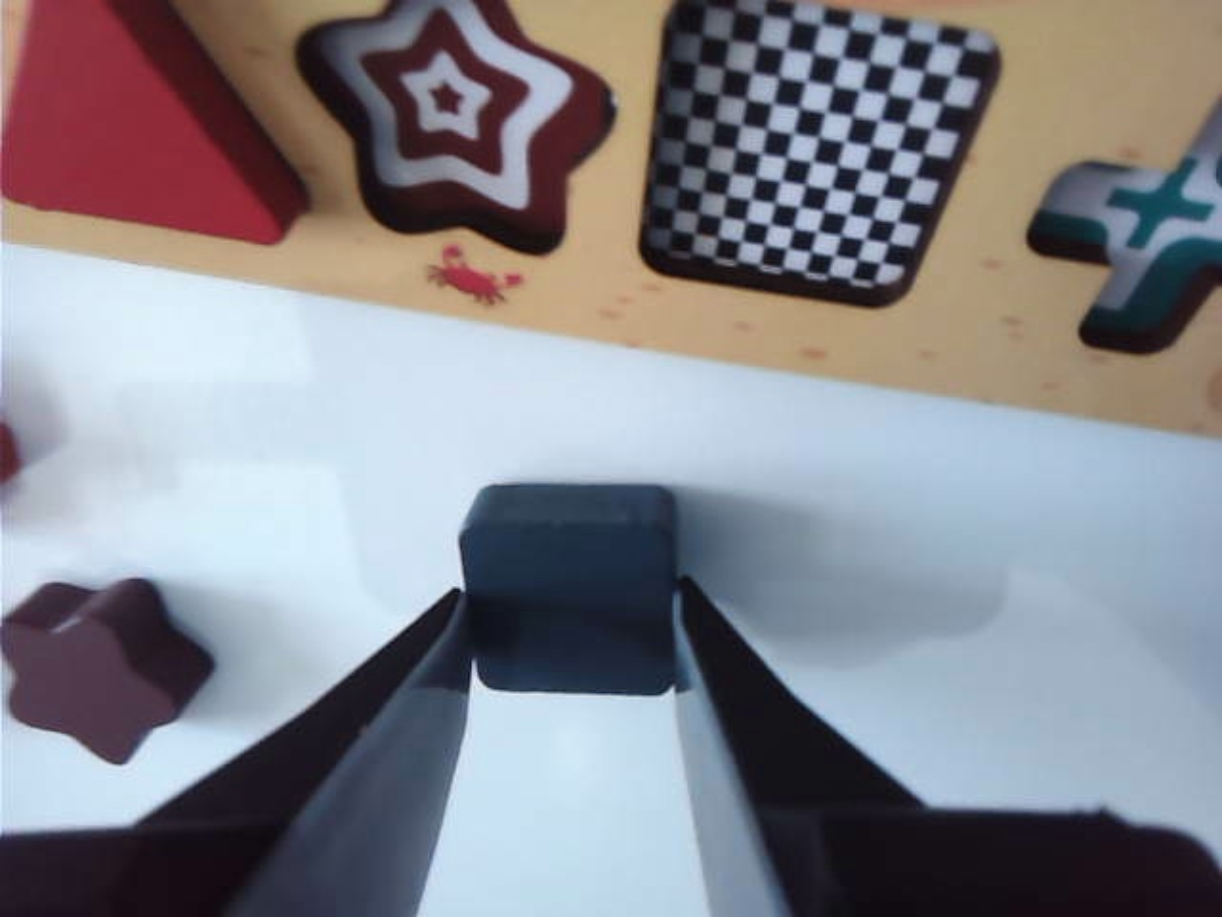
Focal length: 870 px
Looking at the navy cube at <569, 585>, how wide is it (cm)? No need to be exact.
My estimate is 3cm.
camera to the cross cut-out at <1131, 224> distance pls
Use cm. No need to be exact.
Around 10cm.
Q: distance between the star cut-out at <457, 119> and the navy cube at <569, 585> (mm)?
63mm or so.
